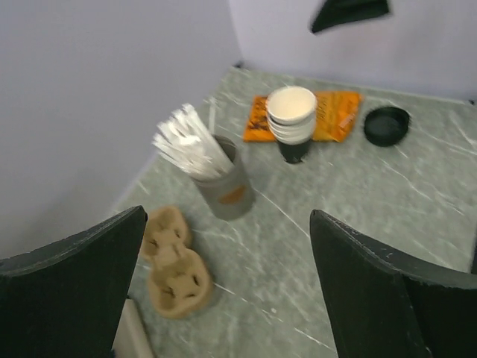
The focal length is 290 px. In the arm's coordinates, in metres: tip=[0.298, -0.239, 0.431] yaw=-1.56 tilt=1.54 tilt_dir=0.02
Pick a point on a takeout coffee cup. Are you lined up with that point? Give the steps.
Takeout coffee cup: pixel (292, 104)
Where the gripper would land if lowered vertically: (297, 343)
Offset right in the image ≈ 0.048 m
Offset up in the image ≈ 0.370 m
Image right, in the arm's axes = (cos(yaw), sin(yaw)) = (cos(-1.56), sin(-1.56)) = (0.011, -1.000)
Image up, in the arm's axes = (-sin(yaw), cos(yaw)) = (1.000, 0.011)
Move = offset right · image right + offset up · image up = 0.048 · (0.011, -1.000) + 0.370 · (1.000, 0.011) = (0.371, -0.044) m
Goal = tip + move = (0.298, -0.239) + (0.371, -0.044) = (0.669, -0.283) m
Distance to move = √(0.371² + (-0.044)²) = 0.374 m
Lined up (within 0.02 m)? 0.374 ≥ 0.02, so no
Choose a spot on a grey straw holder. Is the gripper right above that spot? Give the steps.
Grey straw holder: pixel (229, 195)
Where the gripper would land if lowered vertically: (297, 343)
Offset right in the image ≈ -0.092 m
Offset up in the image ≈ 0.234 m
Image right, in the arm's axes = (cos(yaw), sin(yaw)) = (cos(-1.56), sin(-1.56)) = (0.011, -1.000)
Image up, in the arm's axes = (-sin(yaw), cos(yaw)) = (1.000, 0.011)
Move = offset right · image right + offset up · image up = -0.092 · (0.011, -1.000) + 0.234 · (1.000, 0.011) = (0.233, 0.095) m
Goal = tip + move = (0.298, -0.239) + (0.233, 0.095) = (0.531, -0.144) m
Distance to move = √(0.233² + 0.095²) = 0.252 m
Lined up (within 0.02 m)? 0.252 ≥ 0.02, so no
